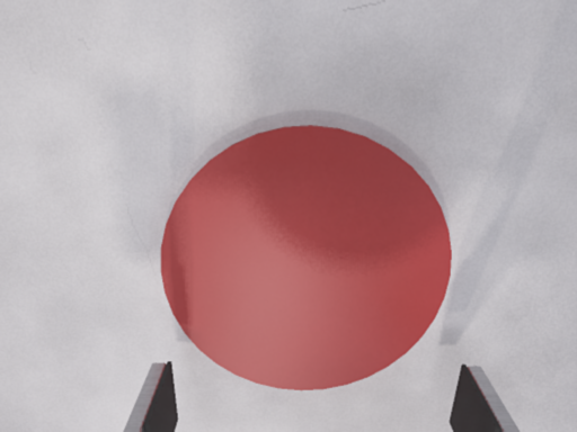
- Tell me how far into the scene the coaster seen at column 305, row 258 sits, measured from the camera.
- 5.4in
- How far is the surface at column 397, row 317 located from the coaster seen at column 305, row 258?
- 1.5in
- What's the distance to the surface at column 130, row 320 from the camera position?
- 5.8in
